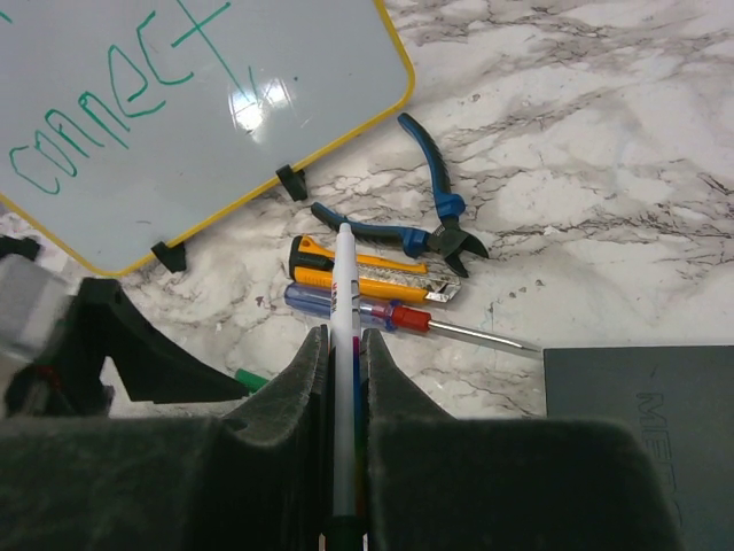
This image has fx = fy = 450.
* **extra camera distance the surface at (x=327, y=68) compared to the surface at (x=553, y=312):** 2.3 inches
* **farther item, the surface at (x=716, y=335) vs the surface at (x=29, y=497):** The surface at (x=716, y=335)
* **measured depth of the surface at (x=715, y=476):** 8.1 inches
